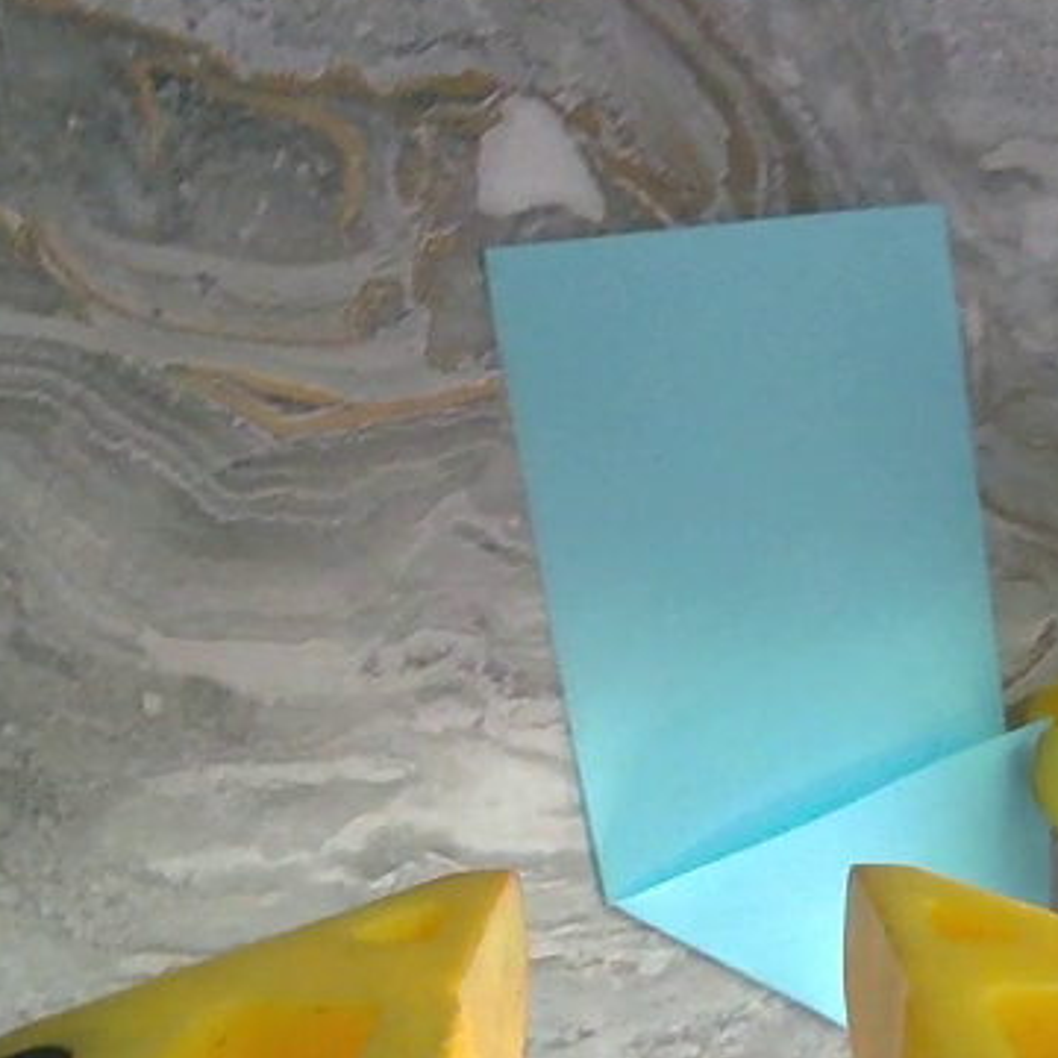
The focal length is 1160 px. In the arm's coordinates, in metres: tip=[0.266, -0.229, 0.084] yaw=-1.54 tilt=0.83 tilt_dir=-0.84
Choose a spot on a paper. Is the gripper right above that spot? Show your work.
Paper: pixel (745, 407)
Going straight down, the gripper lands at: (325, 793)
Offset right in the image ≈ 0.072 m
Offset up in the image ≈ 0.056 m
Image right, in the arm's axes = (cos(yaw), sin(yaw)) = (cos(-1.54), sin(-1.54)) = (0.031, -1.000)
Image up, in the arm's axes = (-sin(yaw), cos(yaw)) = (1.000, 0.031)
Move = offset right × image right + offset up × image up = 0.072 × (0.031, -1.000) + 0.056 × (1.000, 0.031) = (0.058, -0.070) m
Target = tip + move = (0.266, -0.229) + (0.058, -0.070) = (0.324, -0.299) m
Distance to move = √(0.058² + (-0.070)²) = 0.091 m
Lined up (within 0.02 m)? 0.091 ≥ 0.02, so no
